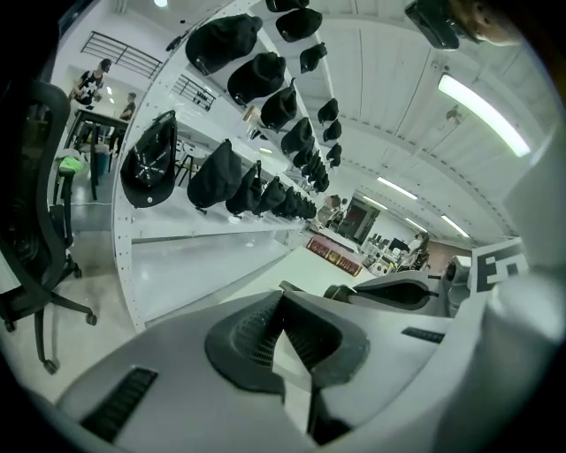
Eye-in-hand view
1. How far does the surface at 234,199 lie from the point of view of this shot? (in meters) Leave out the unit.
0.568
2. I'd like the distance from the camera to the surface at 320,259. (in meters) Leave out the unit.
0.459
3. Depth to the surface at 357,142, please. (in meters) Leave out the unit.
2.660
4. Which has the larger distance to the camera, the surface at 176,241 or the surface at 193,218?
surface at 176,241
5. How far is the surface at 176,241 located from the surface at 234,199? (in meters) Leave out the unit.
0.896
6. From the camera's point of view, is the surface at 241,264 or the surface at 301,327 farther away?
surface at 241,264
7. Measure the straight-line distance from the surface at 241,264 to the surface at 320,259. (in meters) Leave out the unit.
0.987
